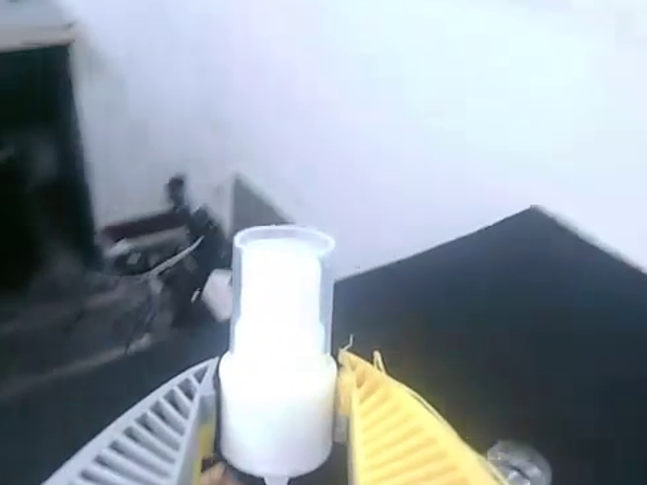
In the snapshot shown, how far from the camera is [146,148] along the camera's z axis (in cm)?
170.4

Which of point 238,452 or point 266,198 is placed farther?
point 266,198

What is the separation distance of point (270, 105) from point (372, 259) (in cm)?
42.4

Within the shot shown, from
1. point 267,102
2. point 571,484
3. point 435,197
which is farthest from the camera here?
point 267,102

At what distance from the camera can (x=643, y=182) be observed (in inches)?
25.73

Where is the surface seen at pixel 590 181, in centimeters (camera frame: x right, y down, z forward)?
(30.4, -6.9, 70.7)

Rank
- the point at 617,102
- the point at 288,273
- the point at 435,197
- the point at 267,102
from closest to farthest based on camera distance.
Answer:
the point at 288,273 → the point at 617,102 → the point at 435,197 → the point at 267,102

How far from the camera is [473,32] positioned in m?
0.797

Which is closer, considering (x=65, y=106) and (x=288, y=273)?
(x=288, y=273)

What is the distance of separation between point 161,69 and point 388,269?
117.6 cm

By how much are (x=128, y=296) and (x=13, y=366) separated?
356mm

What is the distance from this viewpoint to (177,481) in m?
0.089

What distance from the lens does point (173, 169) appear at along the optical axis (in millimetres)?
1754

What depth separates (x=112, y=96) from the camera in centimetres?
161.9

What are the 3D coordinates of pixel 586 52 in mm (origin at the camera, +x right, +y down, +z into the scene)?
(284, -205, 674)

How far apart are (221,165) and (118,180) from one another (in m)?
0.350

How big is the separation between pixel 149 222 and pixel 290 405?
67.79 inches

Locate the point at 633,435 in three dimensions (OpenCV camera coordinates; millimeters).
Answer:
(246, 153, 488)

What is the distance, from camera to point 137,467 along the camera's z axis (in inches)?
3.55

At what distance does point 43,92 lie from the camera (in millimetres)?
1523

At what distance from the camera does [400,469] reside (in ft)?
0.311

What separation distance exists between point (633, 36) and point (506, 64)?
0.163 meters

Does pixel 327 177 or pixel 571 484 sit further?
pixel 327 177
